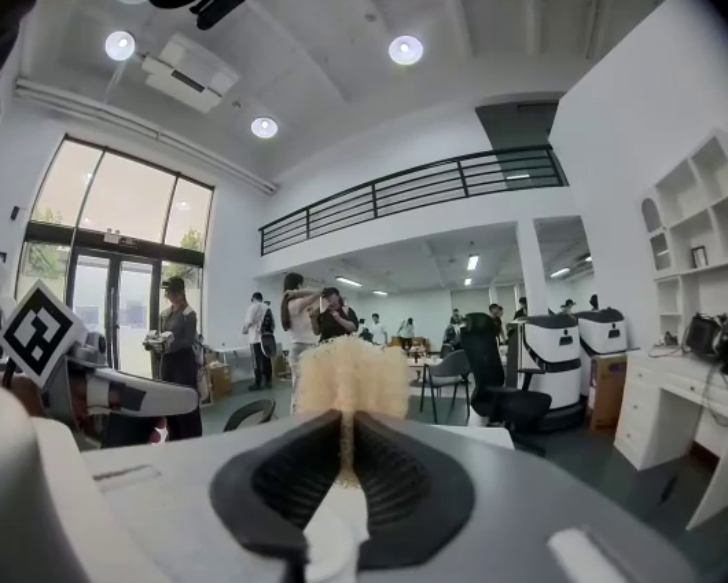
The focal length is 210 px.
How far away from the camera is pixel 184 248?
3.304 metres

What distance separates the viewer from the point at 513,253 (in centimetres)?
376.3

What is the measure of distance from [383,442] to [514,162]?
4244 mm

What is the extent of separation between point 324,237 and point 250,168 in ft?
9.382

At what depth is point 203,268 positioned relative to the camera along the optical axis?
3.578 meters

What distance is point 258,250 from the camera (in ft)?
15.481

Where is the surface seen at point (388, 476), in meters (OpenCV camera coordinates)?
(0.011, 0.076, 0.067)

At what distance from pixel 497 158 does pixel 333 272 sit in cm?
416.6

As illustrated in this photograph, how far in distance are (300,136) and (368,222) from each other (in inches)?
116.24

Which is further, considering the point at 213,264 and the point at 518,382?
the point at 213,264

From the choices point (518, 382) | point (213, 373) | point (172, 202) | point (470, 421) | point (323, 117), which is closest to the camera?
point (518, 382)

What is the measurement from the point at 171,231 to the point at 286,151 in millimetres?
3299

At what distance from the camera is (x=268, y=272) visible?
456.3cm

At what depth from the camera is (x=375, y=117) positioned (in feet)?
12.048

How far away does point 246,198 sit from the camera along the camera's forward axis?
4.507 metres

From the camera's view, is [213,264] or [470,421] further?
[213,264]

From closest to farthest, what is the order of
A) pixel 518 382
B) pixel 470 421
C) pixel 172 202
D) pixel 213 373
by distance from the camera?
pixel 518 382 < pixel 470 421 < pixel 213 373 < pixel 172 202

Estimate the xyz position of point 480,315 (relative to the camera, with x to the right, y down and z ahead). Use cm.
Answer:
(103.2, 20.1, 171.3)

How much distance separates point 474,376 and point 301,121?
5.436 m

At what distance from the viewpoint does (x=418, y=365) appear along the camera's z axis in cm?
284.1

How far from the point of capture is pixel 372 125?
3.859 metres

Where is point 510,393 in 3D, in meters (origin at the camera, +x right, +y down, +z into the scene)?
(1.052, 0.703, 1.210)

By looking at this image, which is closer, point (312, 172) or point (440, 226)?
point (440, 226)
